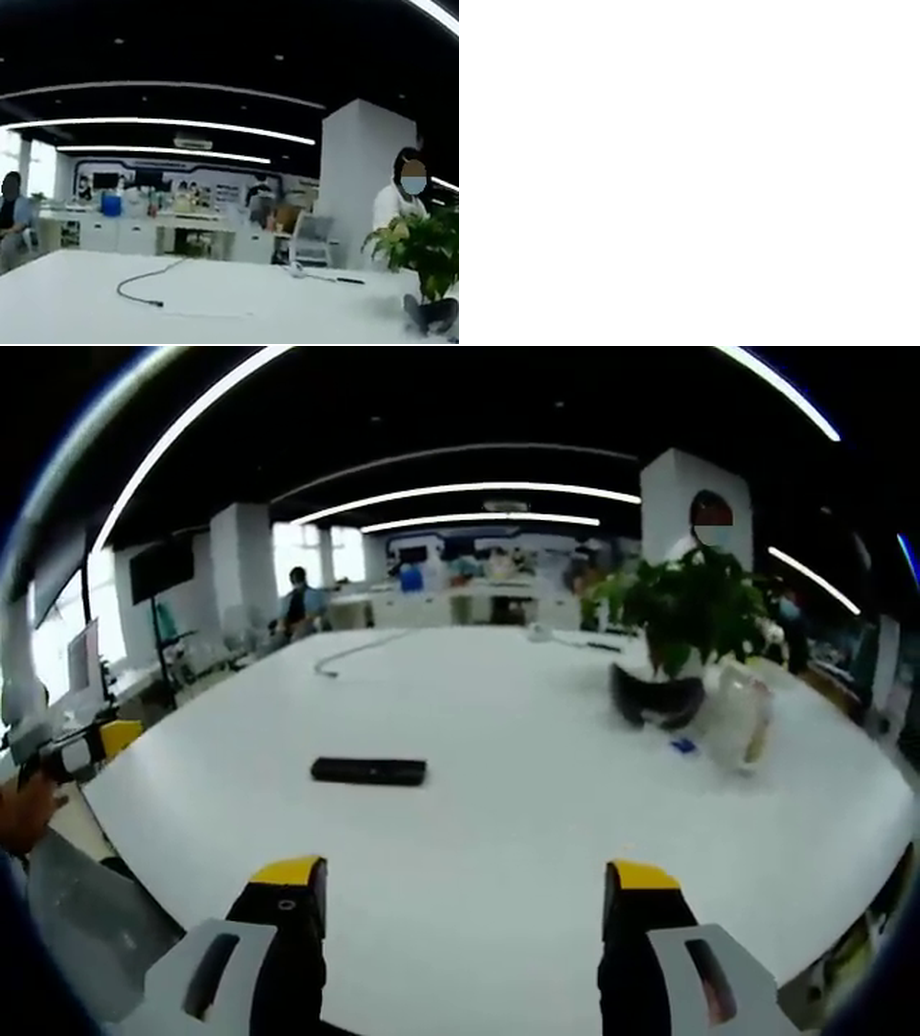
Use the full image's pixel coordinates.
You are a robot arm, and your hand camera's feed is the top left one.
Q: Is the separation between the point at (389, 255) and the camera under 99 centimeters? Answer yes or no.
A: Yes.
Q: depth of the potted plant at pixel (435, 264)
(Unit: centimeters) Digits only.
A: 58.3
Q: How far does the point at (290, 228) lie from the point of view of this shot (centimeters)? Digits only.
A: 286.4
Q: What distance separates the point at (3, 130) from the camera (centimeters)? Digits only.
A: 341.5
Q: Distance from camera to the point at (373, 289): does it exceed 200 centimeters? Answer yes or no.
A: No.
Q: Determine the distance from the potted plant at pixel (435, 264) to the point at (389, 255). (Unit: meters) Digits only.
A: 0.147
